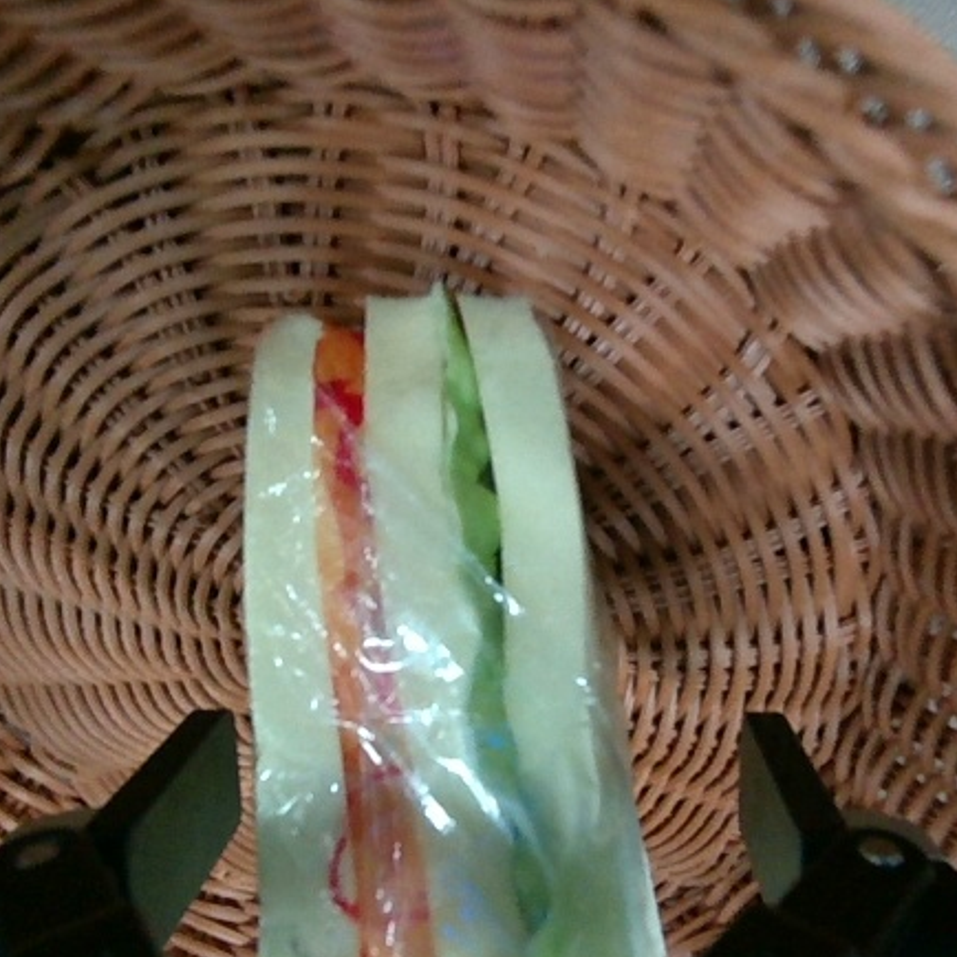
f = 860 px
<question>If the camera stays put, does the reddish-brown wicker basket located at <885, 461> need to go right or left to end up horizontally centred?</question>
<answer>left</answer>
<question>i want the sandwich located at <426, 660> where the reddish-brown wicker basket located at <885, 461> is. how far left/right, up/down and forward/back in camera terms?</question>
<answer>right by 3.0 inches, up by 1.1 inches, forward by 1.4 inches</answer>
